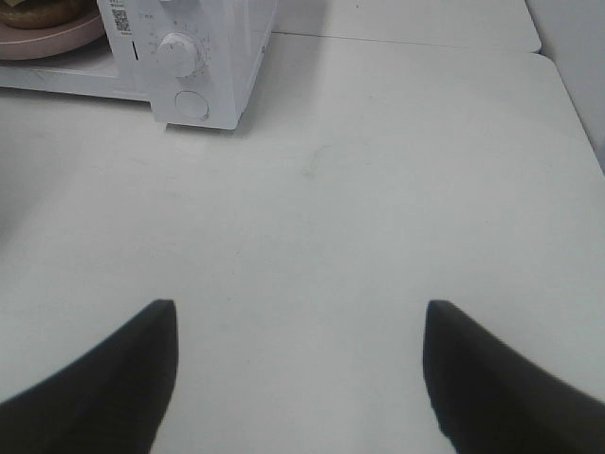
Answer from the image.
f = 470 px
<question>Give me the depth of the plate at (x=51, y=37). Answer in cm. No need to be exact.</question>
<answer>51</answer>
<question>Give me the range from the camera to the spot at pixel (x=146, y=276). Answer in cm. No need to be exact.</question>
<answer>42</answer>
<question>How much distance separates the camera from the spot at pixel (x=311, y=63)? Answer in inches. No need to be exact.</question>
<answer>25</answer>
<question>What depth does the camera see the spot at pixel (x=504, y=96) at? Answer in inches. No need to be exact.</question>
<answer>24</answer>
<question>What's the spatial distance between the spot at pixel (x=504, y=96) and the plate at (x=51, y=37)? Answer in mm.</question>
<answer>535</answer>
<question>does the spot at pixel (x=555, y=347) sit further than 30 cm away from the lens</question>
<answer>Yes.</answer>
